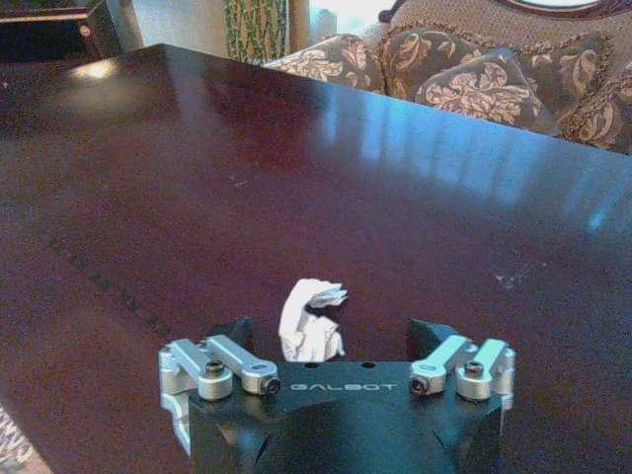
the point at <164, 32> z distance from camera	2.3 metres.
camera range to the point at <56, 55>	1.9 metres.
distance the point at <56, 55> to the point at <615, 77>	2.3 metres.
